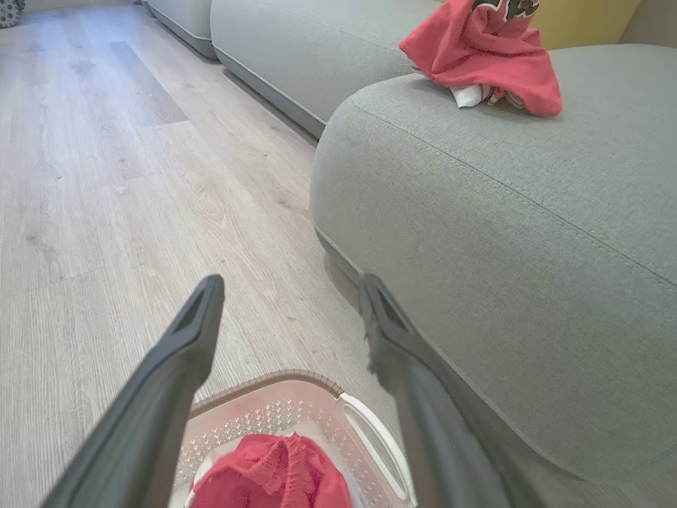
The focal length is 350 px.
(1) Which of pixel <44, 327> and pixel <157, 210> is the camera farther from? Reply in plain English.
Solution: That's pixel <157, 210>.
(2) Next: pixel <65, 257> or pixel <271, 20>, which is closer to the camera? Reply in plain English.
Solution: Pixel <65, 257> is in front.
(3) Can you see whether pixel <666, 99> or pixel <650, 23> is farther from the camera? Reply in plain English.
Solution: Pixel <650, 23>.
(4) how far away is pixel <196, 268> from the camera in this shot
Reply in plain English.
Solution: Close to 670 mm.
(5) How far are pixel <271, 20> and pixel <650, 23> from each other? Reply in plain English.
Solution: I get 1057 mm.
